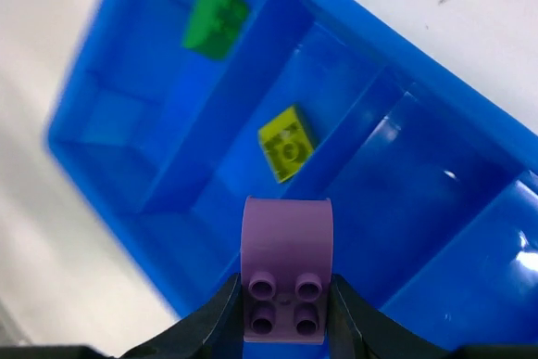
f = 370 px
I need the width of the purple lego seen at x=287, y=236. about 31 millimeters
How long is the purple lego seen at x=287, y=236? about 52 millimeters
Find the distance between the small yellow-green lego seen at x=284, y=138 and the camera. about 246 millimeters
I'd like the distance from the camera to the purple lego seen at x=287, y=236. about 123 millimeters
